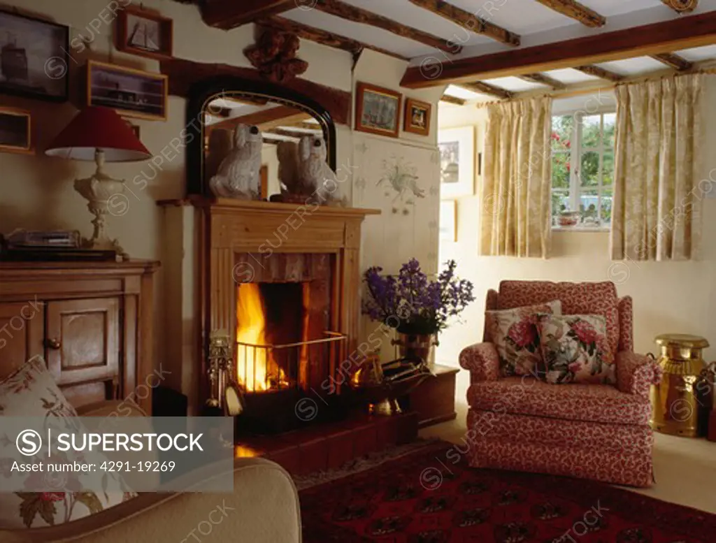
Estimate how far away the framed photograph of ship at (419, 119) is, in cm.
458.2
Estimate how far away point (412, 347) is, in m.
4.086
